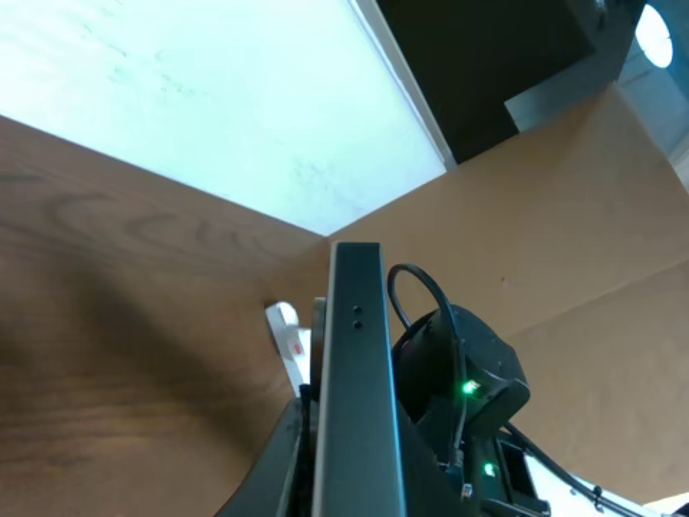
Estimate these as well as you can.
Operator: What's the as-the-crow-flies distance from the spot at (129, 264) to the spot at (556, 177) (centimeters)?
Robot: 87.0
Operator: How far is it from the spot at (112, 137) over to the spot at (142, 484) (centimeters)?
Robot: 40.0
Operator: Who's closer to the camera, the spot at (112, 137) or the spot at (142, 484)?
Robot: spot at (142, 484)
Operator: What distance is the spot at (676, 384) from the camera at (centimeters)?
Robot: 87.7
